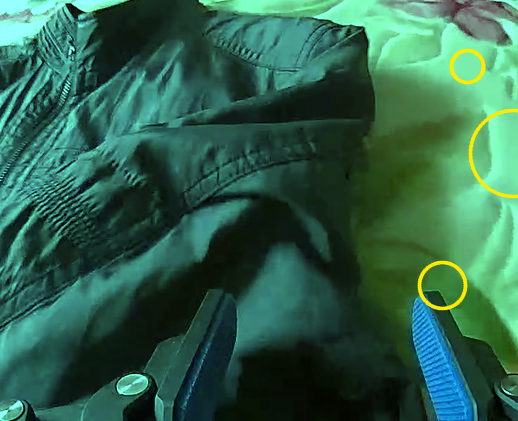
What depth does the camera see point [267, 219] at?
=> 16 cm.
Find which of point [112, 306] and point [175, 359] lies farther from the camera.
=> Point [112, 306].
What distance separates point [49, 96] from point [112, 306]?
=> 21 cm.
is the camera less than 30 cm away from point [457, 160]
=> Yes.
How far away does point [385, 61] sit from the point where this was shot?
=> 29 cm.
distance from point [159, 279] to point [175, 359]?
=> 7 cm.
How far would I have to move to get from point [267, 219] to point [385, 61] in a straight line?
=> 18 cm.
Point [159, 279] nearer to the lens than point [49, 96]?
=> Yes.
